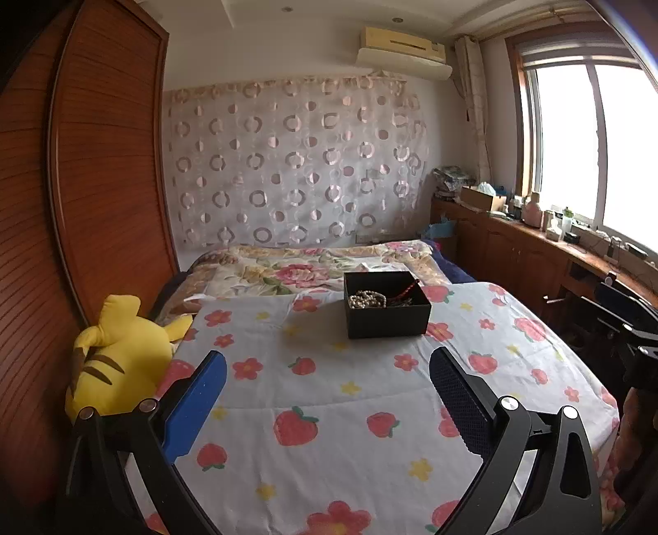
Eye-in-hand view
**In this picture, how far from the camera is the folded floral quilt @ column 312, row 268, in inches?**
51.7 in.

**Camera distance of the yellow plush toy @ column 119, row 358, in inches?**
17.0 in.

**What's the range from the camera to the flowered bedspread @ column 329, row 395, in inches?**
11.4 in.

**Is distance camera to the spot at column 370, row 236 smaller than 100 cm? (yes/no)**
No.

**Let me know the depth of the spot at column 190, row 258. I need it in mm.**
2113 mm.

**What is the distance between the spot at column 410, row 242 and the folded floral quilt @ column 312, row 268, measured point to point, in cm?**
67.2 cm.

